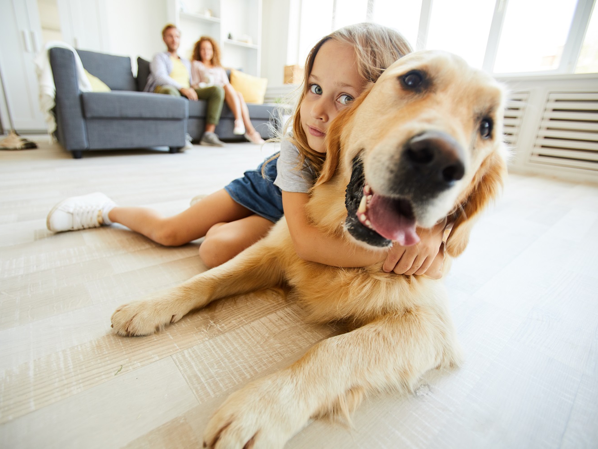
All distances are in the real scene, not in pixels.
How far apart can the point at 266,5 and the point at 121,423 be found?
10545 mm

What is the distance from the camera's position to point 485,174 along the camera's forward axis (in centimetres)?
106

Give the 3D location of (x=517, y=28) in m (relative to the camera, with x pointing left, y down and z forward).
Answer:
(-3.44, -3.09, 5.04)

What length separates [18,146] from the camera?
4246 mm

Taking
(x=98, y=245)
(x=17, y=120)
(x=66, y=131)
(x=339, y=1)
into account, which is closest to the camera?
(x=98, y=245)

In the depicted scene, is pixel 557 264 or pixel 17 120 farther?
pixel 17 120

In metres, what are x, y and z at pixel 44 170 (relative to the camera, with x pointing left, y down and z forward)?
(2.63, -0.55, 3.11)

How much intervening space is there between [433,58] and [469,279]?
1.07 m

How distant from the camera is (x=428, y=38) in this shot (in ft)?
20.2

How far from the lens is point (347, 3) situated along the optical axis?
7.47 meters

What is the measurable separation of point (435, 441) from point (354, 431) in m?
0.19

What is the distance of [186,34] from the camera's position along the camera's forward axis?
7535mm

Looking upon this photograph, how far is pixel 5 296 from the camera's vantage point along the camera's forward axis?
111 centimetres

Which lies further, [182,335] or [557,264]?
[557,264]

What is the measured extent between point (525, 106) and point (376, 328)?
559 centimetres

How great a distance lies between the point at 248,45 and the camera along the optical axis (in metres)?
8.44

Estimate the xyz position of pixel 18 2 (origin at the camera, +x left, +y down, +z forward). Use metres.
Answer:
(5.26, -4.16, 5.61)

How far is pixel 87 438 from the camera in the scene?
0.67 meters

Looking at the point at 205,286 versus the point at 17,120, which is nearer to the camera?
the point at 205,286

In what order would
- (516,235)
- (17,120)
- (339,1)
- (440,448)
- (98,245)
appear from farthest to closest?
(339,1) → (17,120) → (516,235) → (98,245) → (440,448)

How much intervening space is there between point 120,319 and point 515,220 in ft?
9.25

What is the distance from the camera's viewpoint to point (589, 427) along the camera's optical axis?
2.74 ft

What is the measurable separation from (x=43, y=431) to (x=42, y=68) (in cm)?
459
